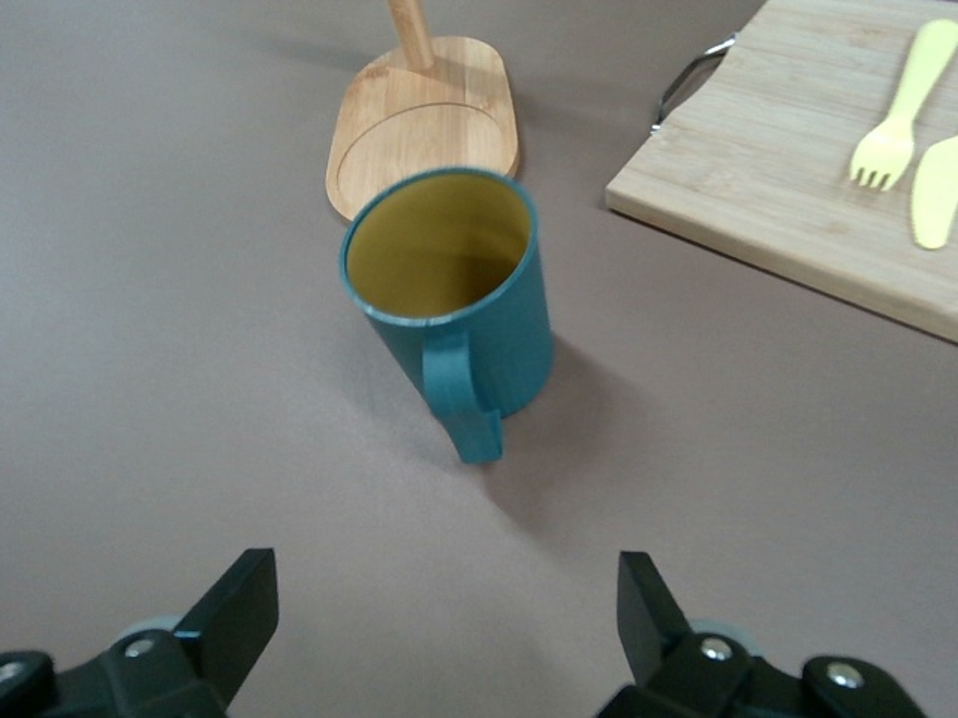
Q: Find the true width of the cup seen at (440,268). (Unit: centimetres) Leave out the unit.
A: 7.2
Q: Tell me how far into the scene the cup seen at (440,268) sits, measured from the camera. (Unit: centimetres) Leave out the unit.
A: 29.4
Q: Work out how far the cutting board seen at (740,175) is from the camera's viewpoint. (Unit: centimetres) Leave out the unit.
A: 32.6
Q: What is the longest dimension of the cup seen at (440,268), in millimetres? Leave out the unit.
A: 119
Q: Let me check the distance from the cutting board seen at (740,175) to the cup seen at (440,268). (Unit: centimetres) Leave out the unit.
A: 18.0
